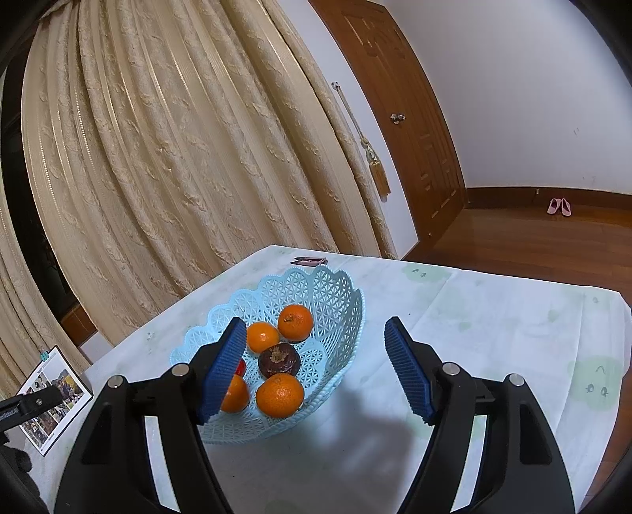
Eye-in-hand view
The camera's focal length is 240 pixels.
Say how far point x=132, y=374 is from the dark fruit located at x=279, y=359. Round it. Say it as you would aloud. thirty-five centimetres
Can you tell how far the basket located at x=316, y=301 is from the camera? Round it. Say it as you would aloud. twenty-six centimetres
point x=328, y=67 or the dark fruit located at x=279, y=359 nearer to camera the dark fruit located at x=279, y=359
